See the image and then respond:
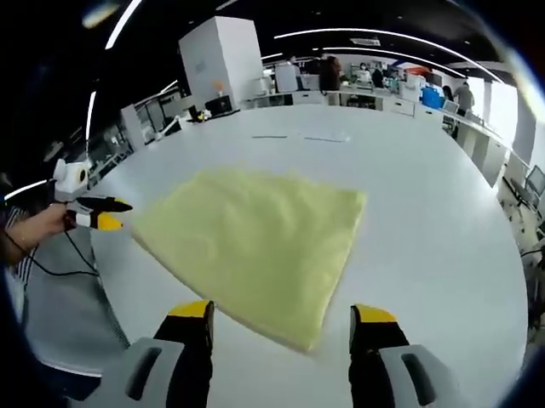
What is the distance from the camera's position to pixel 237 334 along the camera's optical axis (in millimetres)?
141

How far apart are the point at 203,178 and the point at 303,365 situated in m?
0.382

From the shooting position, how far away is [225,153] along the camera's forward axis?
1.550 feet

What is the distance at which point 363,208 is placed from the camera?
0.231 m

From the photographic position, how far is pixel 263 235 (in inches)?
8.80

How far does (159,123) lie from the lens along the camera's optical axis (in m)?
4.250

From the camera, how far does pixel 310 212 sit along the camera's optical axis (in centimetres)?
23.7

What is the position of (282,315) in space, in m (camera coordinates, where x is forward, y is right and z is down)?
(0.150, 0.003, 0.087)

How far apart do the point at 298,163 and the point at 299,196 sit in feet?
0.378

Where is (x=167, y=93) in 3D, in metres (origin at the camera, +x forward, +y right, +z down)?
(3.902, -3.626, -4.146)

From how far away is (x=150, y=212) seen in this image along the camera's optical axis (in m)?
0.321

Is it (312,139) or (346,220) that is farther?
(312,139)

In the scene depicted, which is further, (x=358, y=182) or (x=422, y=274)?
(x=358, y=182)

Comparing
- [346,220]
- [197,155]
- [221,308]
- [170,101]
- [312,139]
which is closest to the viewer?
[221,308]

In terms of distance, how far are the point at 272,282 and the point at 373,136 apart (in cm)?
48.7

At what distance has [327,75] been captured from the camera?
5.350 ft

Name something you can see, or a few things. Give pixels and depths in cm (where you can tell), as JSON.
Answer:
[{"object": "garment", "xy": [255, 242], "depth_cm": 21.7}, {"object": "tall white cabinet", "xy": [220, 61]}, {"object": "bench", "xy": [426, 204], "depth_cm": 21.5}]

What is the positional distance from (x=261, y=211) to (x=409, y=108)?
232.3 cm
